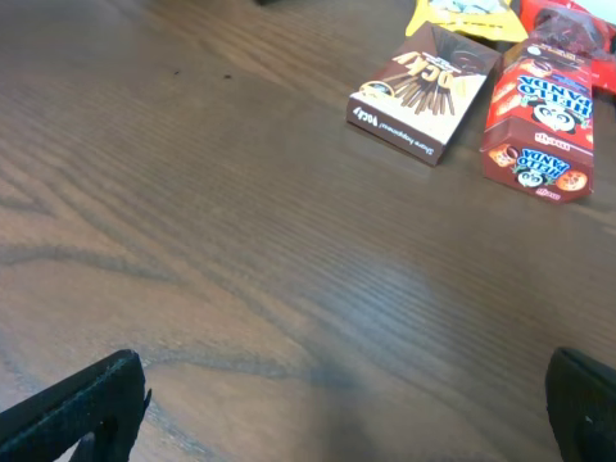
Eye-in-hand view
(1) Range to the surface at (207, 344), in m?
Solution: It's about 0.208 metres away.
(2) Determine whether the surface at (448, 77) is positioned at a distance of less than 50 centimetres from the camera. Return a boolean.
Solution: True
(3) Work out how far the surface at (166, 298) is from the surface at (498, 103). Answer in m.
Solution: About 0.260 metres apart.
